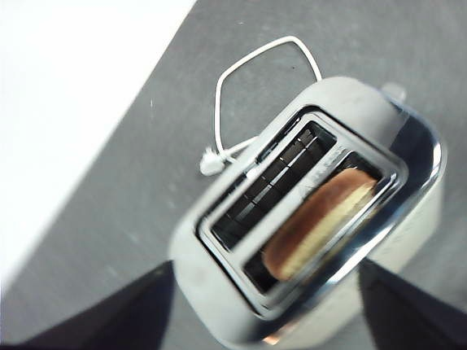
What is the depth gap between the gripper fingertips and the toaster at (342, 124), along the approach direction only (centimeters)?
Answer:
The toaster at (342, 124) is 21.9 cm ahead.
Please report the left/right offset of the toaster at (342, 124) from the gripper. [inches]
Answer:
From here, 2.6 in to the right.
